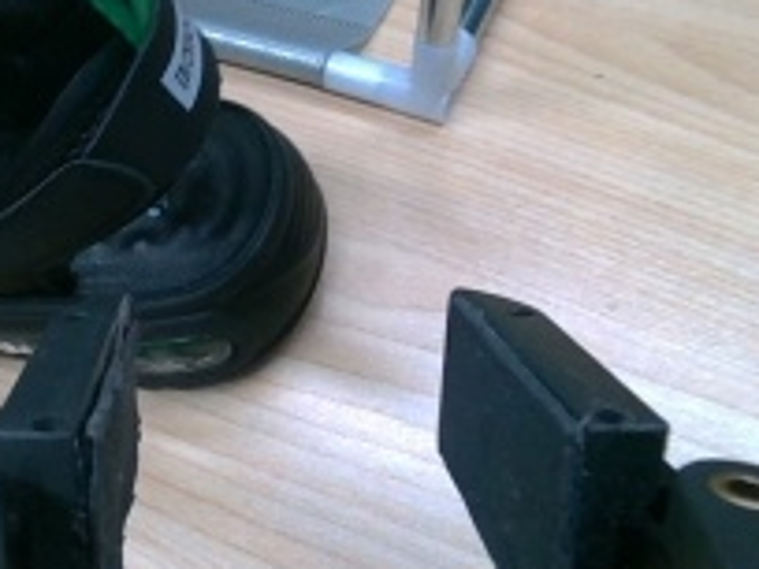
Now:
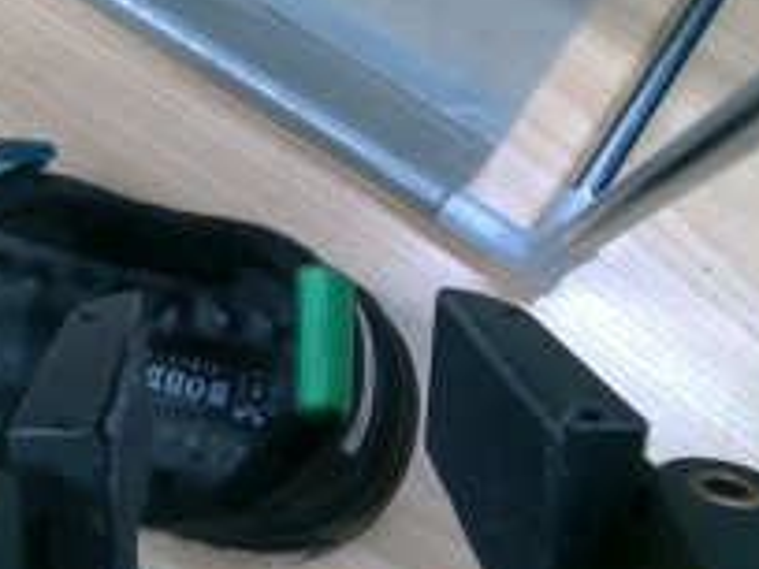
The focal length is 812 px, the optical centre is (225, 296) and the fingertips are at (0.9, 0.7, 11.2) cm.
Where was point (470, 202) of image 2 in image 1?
[348, 56]
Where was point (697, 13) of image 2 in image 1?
out of view
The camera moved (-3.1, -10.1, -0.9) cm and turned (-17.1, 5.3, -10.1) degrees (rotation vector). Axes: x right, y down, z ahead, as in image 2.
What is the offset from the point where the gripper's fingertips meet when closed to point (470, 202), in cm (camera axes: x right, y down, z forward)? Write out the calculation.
Match in image 1: (348, 56)
Lens distortion: small
Without the rotation = (348, 56) rotated by (17.1, -5.3, 10.1) degrees = (353, -212)
Disparity in y = -212 - 202 = -414 px
Pixels from centre = -212 - 296 = -508 px
Depth = (focal length * move down - pixels from centre * move ahead) / disparity = (812 * (-10.1) - (-508) * (-0.9)) / (-414) = (-8201.2 - 457.2) / (-414) = -8658.4 / (-414) = 20.9 cm
Right of the camera = (x - centre x) * depth / focal length = (470 - 225) * 20.9 / 812 = 6.3 cm
Down from the camera = (y - centre y) * depth / focal length = (202 - 296) * 20.9 / 812 = -2.4 cm
Offset = (right, down, depth) - fingertips = (6.3, -2.4, 20.9) - (0.9, 0.7, 11.2) = (5.4, -3.1, 9.7) cm
If I closed now, would that point be between the fingertips? no
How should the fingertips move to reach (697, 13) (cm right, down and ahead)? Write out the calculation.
Match in image 1: out of view, so can't triangulate
Depth by eye ~ 22.5 cm
Right of the camera ~ 13.2 cm
Down from the camera ~ -8.0 cm
Offset = (right, down, depth) - fingertips = (13.2, -8.0, 22.5) - (0.9, 0.7, 11.2) = (12.3, -8.7, 11.3) cm
If I closed now, would that point be between the fingertips? no
